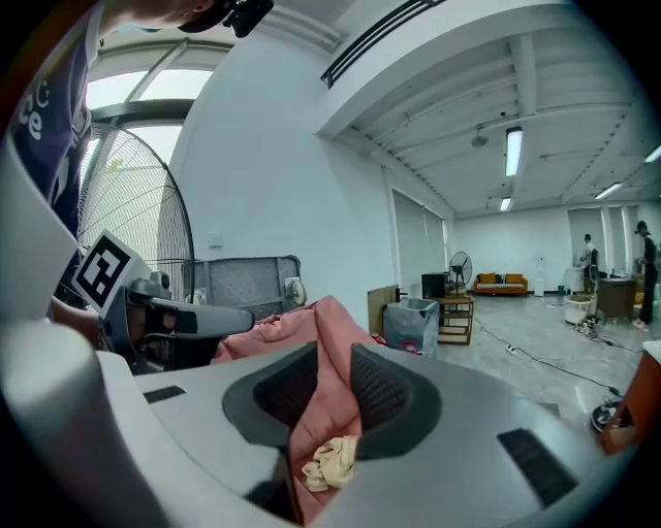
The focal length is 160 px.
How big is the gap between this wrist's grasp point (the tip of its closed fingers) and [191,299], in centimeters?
40.9

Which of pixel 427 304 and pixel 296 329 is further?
pixel 427 304

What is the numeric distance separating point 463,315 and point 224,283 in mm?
2979

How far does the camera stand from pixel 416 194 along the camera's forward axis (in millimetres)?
2858

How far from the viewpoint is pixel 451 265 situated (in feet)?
9.99

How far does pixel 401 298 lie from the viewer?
6.282 feet

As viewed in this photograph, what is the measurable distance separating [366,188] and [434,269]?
2870mm

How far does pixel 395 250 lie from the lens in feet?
6.72

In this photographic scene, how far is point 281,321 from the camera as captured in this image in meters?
0.58

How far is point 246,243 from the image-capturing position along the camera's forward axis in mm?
963

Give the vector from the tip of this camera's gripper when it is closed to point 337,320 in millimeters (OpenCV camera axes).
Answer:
(28, 204, 577)

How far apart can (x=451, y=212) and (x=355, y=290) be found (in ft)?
14.91

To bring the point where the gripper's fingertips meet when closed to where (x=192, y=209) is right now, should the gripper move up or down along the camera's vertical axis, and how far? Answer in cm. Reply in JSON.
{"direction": "up", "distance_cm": 38.8}

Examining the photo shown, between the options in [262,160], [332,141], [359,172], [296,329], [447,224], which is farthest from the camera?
[447,224]

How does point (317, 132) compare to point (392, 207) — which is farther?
point (392, 207)

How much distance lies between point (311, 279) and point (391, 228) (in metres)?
1.42

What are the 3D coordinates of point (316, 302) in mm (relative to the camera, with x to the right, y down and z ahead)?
(-80, 195, 760)

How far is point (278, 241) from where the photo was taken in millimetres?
1102

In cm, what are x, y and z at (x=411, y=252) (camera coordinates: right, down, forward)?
(143.7, -21.0, 266.1)

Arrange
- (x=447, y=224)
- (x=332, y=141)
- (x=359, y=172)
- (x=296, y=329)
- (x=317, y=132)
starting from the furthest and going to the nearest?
(x=447, y=224) > (x=359, y=172) > (x=332, y=141) > (x=317, y=132) > (x=296, y=329)

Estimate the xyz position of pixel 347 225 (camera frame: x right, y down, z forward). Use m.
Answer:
(0.151, -0.387, 1.542)

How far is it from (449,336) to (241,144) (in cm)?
350.0

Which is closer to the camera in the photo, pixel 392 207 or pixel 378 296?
pixel 378 296

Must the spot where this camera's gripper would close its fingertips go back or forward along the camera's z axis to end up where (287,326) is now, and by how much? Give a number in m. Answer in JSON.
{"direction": "forward", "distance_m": 0.470}

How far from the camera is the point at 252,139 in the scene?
0.97 metres

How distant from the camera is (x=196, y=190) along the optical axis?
0.76 meters

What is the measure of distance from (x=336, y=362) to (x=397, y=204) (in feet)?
8.58
